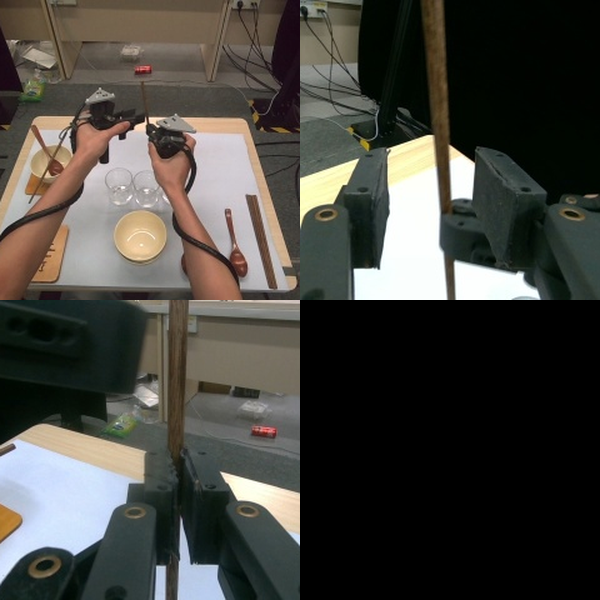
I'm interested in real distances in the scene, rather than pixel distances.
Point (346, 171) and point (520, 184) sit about 41 centimetres from each other.
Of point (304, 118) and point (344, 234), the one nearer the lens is point (344, 234).
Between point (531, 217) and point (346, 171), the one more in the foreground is point (531, 217).
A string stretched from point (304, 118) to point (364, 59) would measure 55 centimetres.
